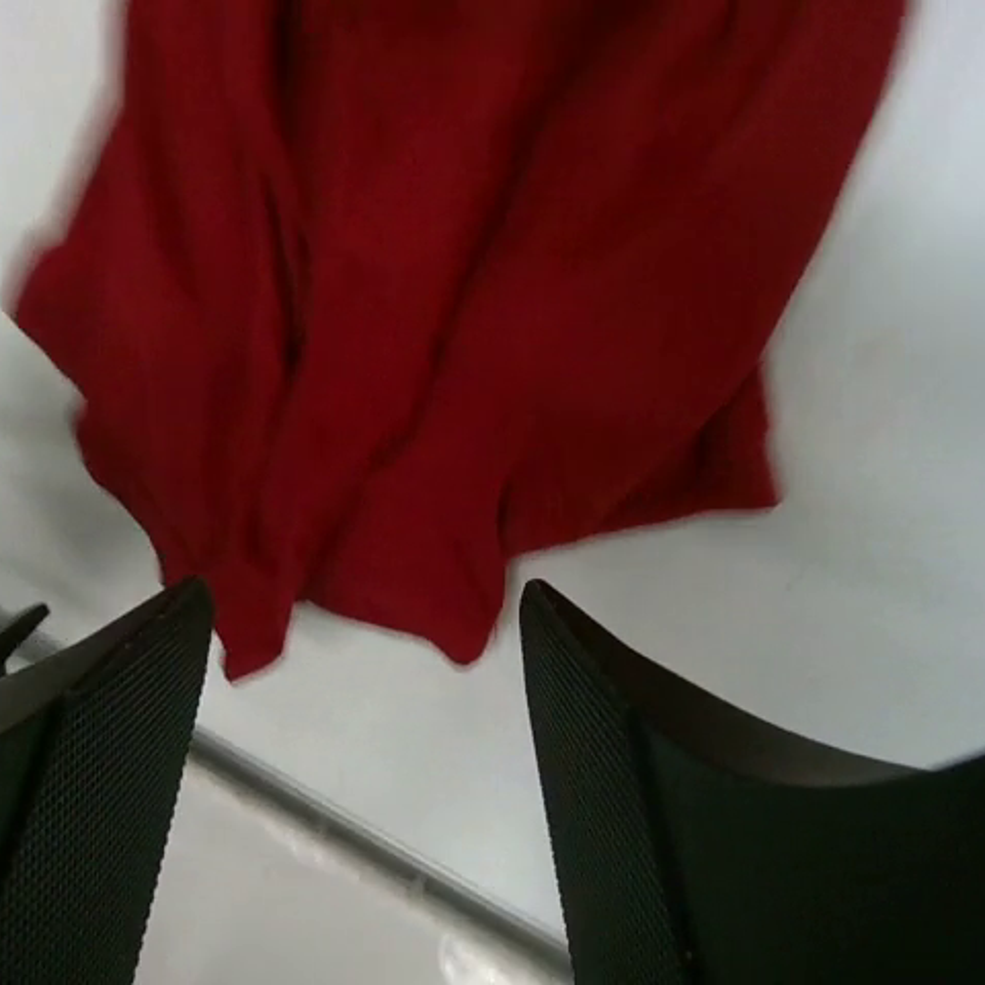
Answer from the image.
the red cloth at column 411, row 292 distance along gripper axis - 12 centimeters
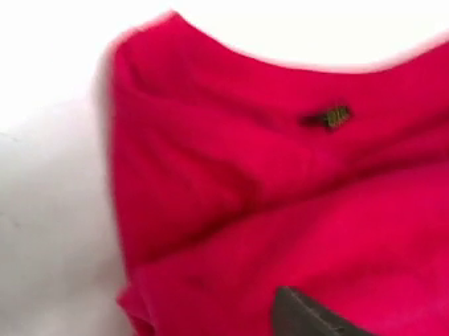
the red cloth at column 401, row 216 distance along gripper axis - 6 centimeters
